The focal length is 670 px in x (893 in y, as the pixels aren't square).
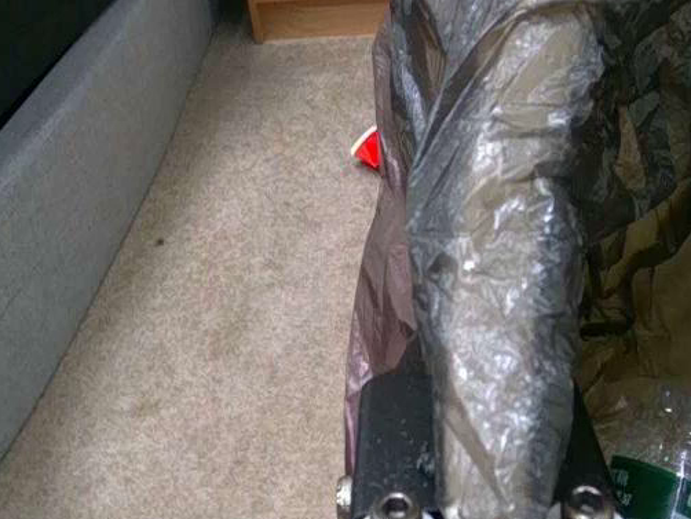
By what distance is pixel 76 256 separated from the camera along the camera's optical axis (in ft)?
2.478

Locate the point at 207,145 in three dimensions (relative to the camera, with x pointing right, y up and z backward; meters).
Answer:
(-0.190, 0.117, -0.956)

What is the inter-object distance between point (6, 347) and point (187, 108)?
0.429 meters

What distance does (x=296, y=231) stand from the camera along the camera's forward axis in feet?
2.664

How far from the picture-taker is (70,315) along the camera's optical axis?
74.9 centimetres

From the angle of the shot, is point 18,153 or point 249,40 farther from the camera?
point 249,40

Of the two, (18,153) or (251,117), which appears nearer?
(18,153)

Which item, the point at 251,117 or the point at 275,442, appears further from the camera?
the point at 251,117

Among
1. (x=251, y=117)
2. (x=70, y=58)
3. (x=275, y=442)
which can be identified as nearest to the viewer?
(x=275, y=442)

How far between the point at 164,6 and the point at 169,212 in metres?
0.210

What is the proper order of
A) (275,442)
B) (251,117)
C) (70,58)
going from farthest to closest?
(251,117) → (70,58) → (275,442)

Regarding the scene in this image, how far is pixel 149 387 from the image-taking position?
0.698 m

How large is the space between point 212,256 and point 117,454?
8.68 inches

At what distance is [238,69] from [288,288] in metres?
0.414

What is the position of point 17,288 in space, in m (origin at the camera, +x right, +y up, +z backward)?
(-0.319, -0.022, -0.680)

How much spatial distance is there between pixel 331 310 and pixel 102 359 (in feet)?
0.811

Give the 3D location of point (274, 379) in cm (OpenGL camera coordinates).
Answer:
(-7.0, -9.1, -67.6)

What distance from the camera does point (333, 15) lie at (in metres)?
1.121

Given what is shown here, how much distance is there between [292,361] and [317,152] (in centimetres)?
28.6

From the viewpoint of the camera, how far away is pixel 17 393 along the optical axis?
2.237ft

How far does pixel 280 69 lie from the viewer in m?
1.055

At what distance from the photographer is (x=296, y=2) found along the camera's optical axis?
1.118 meters

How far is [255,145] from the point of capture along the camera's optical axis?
0.939m
